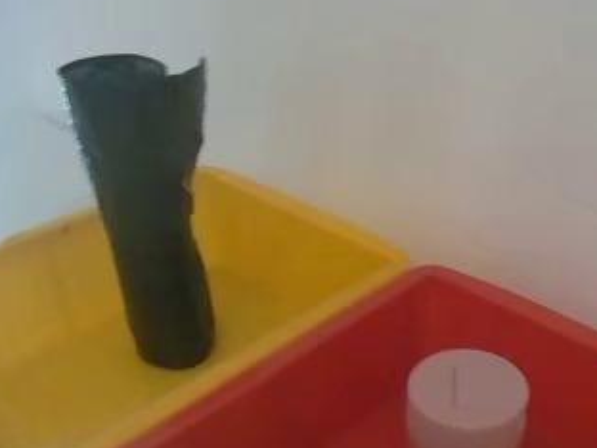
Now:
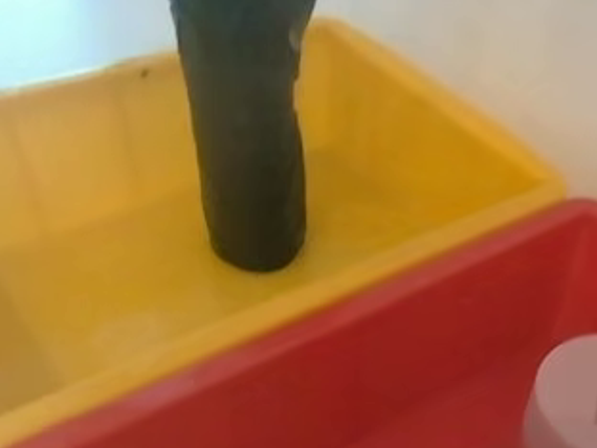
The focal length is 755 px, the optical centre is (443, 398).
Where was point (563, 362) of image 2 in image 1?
[424, 373]
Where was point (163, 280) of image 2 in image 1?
[105, 388]
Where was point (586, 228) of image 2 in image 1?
[431, 285]
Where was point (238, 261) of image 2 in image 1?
[161, 362]
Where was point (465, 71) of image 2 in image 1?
[320, 188]
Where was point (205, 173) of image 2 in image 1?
[129, 296]
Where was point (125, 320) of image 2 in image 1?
[80, 423]
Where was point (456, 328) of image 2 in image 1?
[347, 374]
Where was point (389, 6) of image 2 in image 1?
[249, 148]
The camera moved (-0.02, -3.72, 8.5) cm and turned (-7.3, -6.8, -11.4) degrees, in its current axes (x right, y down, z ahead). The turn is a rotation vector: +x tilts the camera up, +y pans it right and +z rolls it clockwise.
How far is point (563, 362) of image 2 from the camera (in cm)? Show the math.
In image 1: (424, 373)
Lens distortion: small
Corrected for the turn = (424, 373) rotated by (7.3, 6.8, 11.4) degrees = (529, 282)
Parallax in y = 282 - 362 = -80 px
Pixels from centre = 282 - 398 = -116 px
Depth = (focal length × move down - pixels from centre × move ahead) / parallax = (755 × (-3.72) - (-116) × 8.5) / (-80) = (-2808.6 - (-986)) / (-80) = -1822.6 / (-80) = 22.8 cm
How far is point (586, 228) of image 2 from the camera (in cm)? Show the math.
In image 1: (431, 285)
Lens distortion: small
Corrected for the turn = (431, 285) rotated by (7.3, 6.8, 11.4) degrees = (555, 192)
Parallax in y = 192 - 228 = -36 px
Pixels from centre = 192 - 398 = -206 px
Depth = (focal length × move down - pixels from centre × move ahead) / parallax = (755 × (-3.72) - (-206) × 8.5) / (-36) = (-2808.6 - (-1751)) / (-36) = -1057.6 / (-36) = 29.4 cm
